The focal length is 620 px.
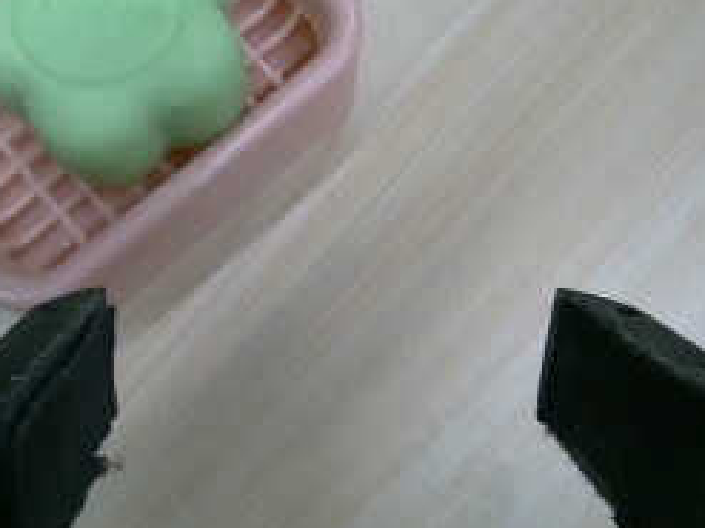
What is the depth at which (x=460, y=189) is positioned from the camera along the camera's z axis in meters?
0.190

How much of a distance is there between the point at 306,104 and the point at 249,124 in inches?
0.63

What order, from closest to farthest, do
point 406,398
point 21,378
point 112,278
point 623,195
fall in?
point 21,378 → point 112,278 → point 406,398 → point 623,195

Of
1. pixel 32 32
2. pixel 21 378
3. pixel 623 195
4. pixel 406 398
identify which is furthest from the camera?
pixel 623 195

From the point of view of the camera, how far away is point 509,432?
178 millimetres

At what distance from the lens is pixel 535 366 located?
0.182 metres

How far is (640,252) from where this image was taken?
193 mm

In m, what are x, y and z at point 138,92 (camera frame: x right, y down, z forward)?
(-0.047, -0.037, 0.131)

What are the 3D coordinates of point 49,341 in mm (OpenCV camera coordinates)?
(-38, 10, 73)

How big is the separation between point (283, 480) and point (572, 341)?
0.101 meters

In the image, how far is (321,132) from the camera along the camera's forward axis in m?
0.182

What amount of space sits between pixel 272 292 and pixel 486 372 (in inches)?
2.54

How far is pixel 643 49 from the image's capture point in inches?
8.13

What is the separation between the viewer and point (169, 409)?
0.166 m

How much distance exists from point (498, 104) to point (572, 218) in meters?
0.041

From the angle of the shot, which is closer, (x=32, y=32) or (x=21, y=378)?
(x=21, y=378)

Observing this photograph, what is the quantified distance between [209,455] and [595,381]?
0.111m

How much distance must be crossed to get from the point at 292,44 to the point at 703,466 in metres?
0.148

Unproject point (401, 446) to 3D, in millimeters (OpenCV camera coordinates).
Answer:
(13, 51, 173)

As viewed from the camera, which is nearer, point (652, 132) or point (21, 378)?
point (21, 378)

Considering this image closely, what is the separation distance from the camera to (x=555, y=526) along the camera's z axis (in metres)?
0.175

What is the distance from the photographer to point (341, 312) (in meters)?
0.178

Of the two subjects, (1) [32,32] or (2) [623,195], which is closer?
(1) [32,32]
